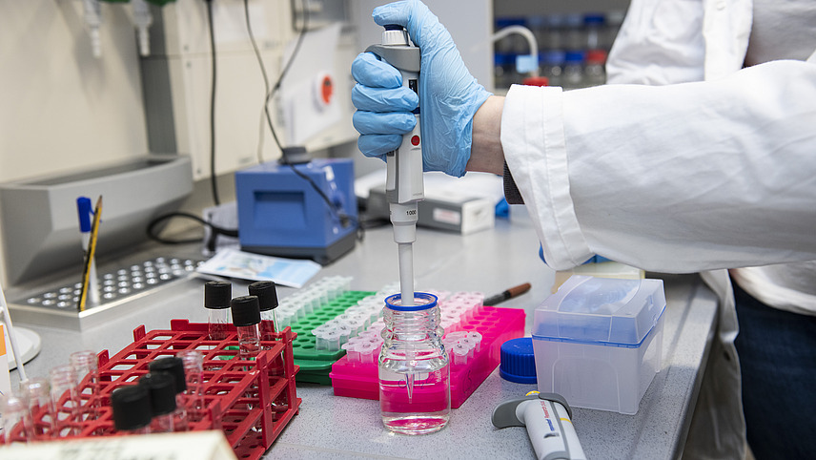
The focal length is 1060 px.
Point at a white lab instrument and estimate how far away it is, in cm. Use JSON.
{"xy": [404, 158], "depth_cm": 84.0}
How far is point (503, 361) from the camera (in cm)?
92.5
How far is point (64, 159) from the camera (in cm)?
132.0
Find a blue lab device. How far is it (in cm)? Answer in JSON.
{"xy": [297, 209], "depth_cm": 132.4}
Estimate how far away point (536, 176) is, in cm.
82.4
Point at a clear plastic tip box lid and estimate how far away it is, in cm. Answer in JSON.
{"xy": [601, 311], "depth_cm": 86.8}
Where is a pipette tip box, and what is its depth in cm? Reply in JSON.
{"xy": [600, 342], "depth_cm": 85.5}
